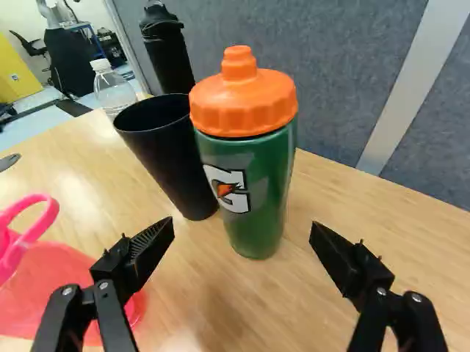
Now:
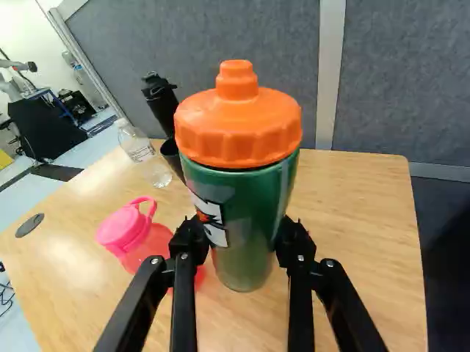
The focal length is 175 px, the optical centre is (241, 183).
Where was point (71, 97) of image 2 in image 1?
[110, 37]
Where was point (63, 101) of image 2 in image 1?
[101, 40]
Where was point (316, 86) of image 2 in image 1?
[395, 76]
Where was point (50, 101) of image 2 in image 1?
[88, 37]
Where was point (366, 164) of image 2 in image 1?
[429, 217]
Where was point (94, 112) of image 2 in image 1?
[125, 59]
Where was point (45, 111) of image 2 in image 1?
[81, 47]
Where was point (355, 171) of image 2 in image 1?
[410, 224]
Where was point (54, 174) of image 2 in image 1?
[74, 111]
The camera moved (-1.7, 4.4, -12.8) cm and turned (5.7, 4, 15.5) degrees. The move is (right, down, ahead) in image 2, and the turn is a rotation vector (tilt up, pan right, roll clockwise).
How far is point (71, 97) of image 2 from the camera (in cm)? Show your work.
Same point in image 1: (110, 37)
Lens distortion: small
Corrected for the turn = (110, 37) rotated by (-5.7, -4, -15.5) degrees = (67, 97)
Parallax in x = 67 − 71 = -4 px, too small to triangulate
Estimated depth ≈ 453.0 cm
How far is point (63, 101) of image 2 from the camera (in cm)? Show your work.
Same point in image 1: (101, 40)
Lens distortion: too large to triangulate
Estimated depth ≈ 435.6 cm
